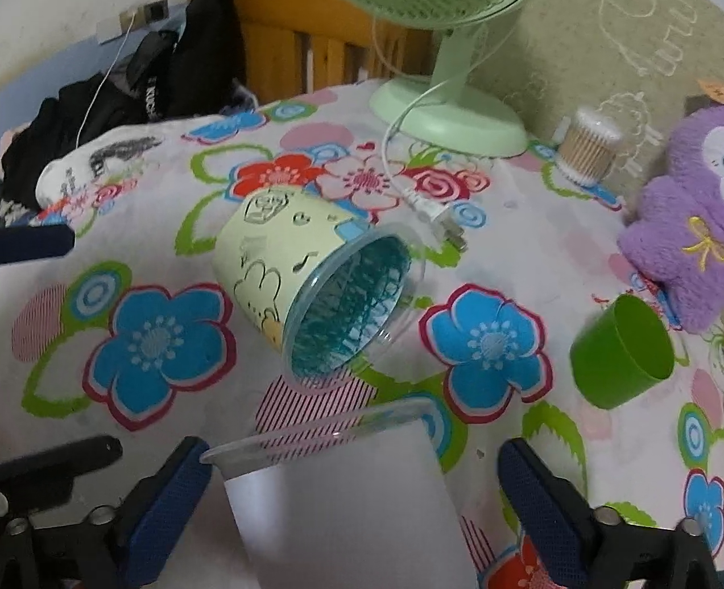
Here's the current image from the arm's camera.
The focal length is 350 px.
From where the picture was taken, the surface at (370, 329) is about 16.8 cm away.
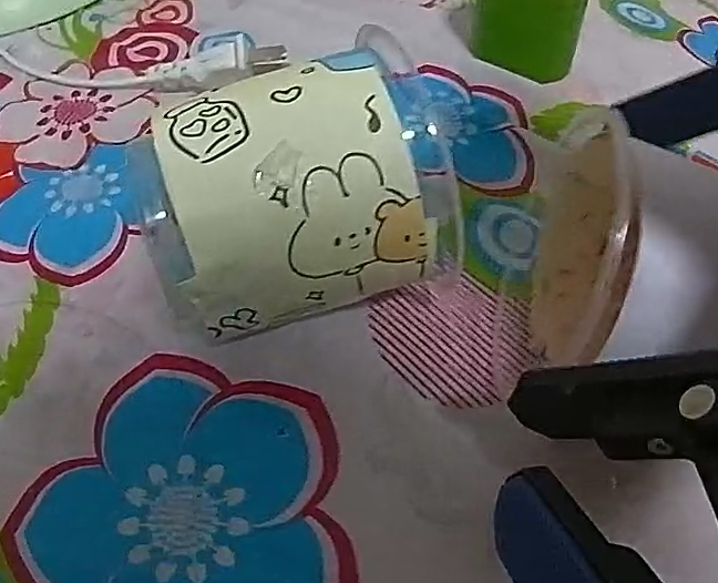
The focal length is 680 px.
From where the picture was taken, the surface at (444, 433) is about 17.7 cm away.
